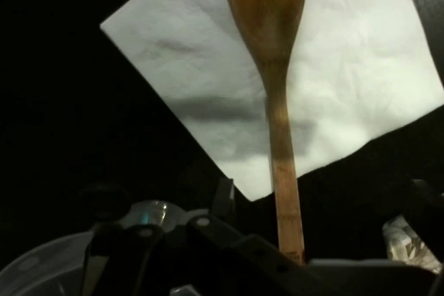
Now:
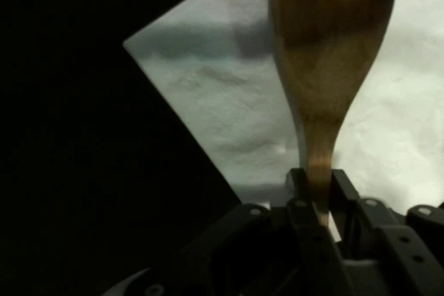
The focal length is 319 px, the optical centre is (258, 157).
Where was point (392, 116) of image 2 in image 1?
[311, 69]
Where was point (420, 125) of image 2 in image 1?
[335, 75]
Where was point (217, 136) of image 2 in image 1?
[177, 92]
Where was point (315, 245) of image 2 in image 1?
on the gripper
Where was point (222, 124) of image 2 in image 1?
[179, 83]
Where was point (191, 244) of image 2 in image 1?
on the gripper
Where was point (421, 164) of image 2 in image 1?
[342, 109]
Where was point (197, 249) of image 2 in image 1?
on the gripper
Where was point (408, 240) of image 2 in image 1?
on the gripper
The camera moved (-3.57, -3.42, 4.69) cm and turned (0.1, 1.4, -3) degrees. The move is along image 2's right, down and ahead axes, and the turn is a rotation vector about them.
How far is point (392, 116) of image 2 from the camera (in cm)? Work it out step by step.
Same point in image 1: (311, 69)
Lens distortion: small
With the camera's turn undone = (311, 69) rotated by (-0.1, -1.4, 3) degrees = (307, 73)
Disparity in x = 307 - 392 = -85 px
Pixels from centre = 307 - 258 = 49 px
Depth = (focal length * move right - pixels from centre * move ahead) / disparity = (319 * (-3.57) - 49 * 4.69) / (-85) = (-1138.83 - 229.81) / (-85) = -1368.64 / (-85) = 16.1 cm
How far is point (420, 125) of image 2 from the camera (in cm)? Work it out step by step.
Same point in image 1: (335, 75)
Lens distortion: small
With the camera's turn undone = (335, 75) rotated by (-0.1, -1.4, 3) degrees = (331, 80)
Disparity in x = 331 - 420 = -89 px
Pixels from centre = 331 - 258 = 73 px
Depth = (focal length * move right - pixels from centre * move ahead) / disparity = (319 * (-3.57) - 73 * 4.69) / (-89) = (-1138.83 - 342.37) / (-89) = -1481.2 / (-89) = 16.6 cm
